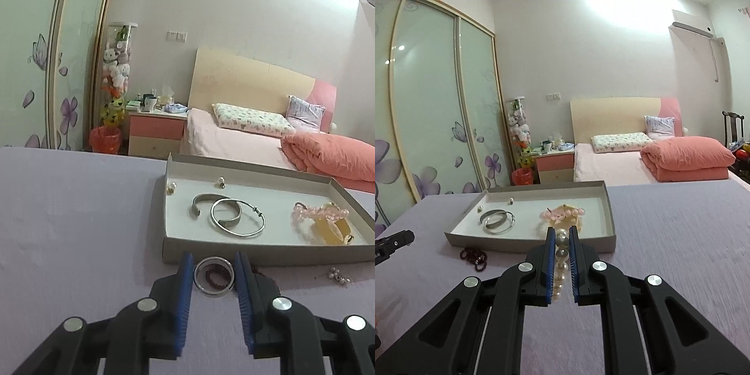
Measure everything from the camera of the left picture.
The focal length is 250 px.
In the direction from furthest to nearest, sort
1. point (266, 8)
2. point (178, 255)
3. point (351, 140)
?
point (266, 8) → point (351, 140) → point (178, 255)

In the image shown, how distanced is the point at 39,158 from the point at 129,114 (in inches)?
61.72

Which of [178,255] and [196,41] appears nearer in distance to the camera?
[178,255]

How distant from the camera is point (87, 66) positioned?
1.737 m

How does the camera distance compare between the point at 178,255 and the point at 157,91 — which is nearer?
the point at 178,255

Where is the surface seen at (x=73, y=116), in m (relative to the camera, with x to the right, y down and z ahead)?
(-0.885, -0.544, 1.694)

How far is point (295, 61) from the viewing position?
200.6 cm

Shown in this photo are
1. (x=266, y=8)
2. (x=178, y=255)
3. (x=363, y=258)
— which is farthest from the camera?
(x=266, y=8)

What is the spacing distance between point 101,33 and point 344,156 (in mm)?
2106

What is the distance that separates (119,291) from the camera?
0.203m

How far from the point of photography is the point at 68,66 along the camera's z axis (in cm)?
139.1

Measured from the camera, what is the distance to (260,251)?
0.773 ft

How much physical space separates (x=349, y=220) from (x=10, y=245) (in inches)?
20.03

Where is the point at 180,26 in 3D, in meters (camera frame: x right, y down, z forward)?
(-0.105, -1.423, 1.836)

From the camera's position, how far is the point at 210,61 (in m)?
1.958

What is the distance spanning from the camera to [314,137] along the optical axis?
1312 millimetres

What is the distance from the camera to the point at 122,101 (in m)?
1.965

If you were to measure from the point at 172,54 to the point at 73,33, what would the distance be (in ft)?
3.072

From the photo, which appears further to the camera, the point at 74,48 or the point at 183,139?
the point at 183,139

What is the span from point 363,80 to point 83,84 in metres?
2.876

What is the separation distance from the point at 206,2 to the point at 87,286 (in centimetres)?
231.7

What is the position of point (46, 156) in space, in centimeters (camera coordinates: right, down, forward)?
(-27.0, -6.0, 40.9)

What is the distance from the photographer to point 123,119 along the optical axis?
6.572ft
